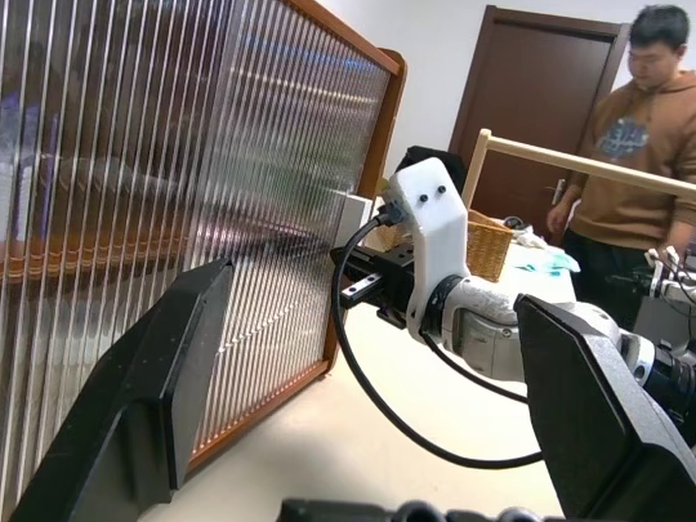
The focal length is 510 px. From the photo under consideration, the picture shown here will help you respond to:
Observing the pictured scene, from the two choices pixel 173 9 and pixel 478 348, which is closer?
pixel 173 9

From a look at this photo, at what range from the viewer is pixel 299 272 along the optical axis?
1.177 ft

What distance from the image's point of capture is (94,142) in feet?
0.603

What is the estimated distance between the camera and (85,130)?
0.179 m

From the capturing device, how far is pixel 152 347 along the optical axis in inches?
2.94

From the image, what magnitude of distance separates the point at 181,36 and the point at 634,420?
0.674 feet

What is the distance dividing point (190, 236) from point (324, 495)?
0.665 ft

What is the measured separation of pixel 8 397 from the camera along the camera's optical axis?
0.186 meters

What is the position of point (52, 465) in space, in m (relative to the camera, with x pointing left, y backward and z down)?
(0.036, -0.062, 0.025)

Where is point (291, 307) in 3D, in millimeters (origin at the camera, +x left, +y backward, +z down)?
(40, -368, 33)

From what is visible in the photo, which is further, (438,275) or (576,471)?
(438,275)

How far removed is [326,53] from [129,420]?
0.922 ft

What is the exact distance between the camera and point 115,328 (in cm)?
22.3

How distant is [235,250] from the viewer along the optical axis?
28.3 cm

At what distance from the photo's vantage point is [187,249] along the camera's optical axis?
0.820ft

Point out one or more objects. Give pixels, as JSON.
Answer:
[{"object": "person", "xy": [633, 161]}]

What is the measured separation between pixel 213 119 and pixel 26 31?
3.68 inches

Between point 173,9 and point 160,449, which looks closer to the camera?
point 160,449
